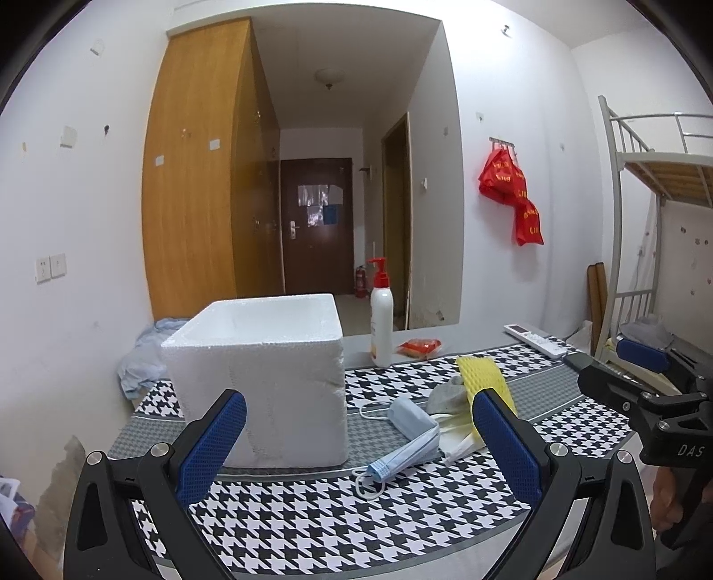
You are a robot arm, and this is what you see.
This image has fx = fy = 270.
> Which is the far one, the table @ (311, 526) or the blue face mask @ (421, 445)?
blue face mask
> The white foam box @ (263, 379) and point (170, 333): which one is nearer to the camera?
white foam box @ (263, 379)
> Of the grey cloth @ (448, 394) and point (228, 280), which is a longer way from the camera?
point (228, 280)
